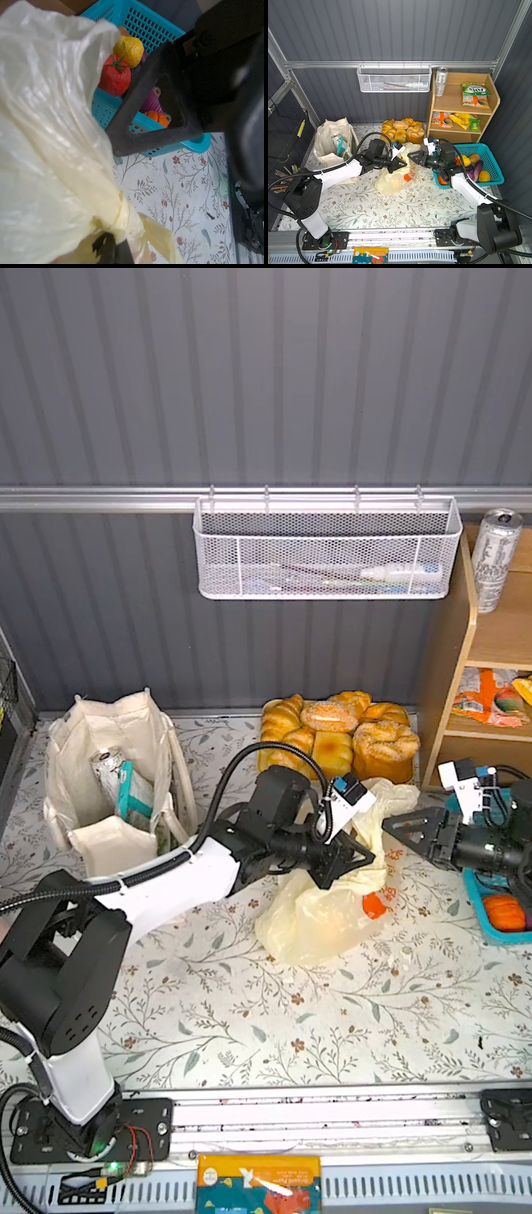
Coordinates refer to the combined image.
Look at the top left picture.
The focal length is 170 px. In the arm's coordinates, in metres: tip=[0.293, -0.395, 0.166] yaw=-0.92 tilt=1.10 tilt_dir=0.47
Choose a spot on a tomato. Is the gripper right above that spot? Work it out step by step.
Tomato: pixel (115, 76)
Spot straight below the gripper: (72, 258)
Offset right in the picture ≈ 0.033 m
Offset up in the picture ≈ 0.266 m
Picture right, in the arm's axes = (cos(yaw), sin(yaw)) = (cos(-0.92), sin(-0.92)) = (0.606, -0.796)
Picture up, in the arm's axes = (-sin(yaw), cos(yaw)) = (0.796, 0.606)
Move = offset right × picture right + offset up × picture up = 0.033 × (0.606, -0.796) + 0.266 × (0.796, 0.606) = (0.232, 0.135) m
Goal = tip + move = (0.293, -0.395) + (0.232, 0.135) = (0.525, -0.260) m
Distance to move = √(0.232² + 0.135²) = 0.268 m
Lined up (within 0.02 m)? 0.268 ≥ 0.02, so no
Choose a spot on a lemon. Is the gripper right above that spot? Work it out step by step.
Lemon: pixel (129, 50)
Spot straight below the gripper: (72, 258)
Offset right in the picture ≈ 0.055 m
Offset up in the picture ≈ 0.324 m
Picture right, in the arm's axes = (cos(yaw), sin(yaw)) = (cos(-0.92), sin(-0.92)) = (0.606, -0.796)
Picture up, in the arm's axes = (-sin(yaw), cos(yaw)) = (0.796, 0.606)
Move = offset right × picture right + offset up × picture up = 0.055 × (0.606, -0.796) + 0.324 × (0.796, 0.606) = (0.291, 0.153) m
Goal = tip + move = (0.293, -0.395) + (0.291, 0.153) = (0.584, -0.242) m
Distance to move = √(0.291² + 0.153²) = 0.329 m
Lined up (within 0.02 m)? 0.329 ≥ 0.02, so no
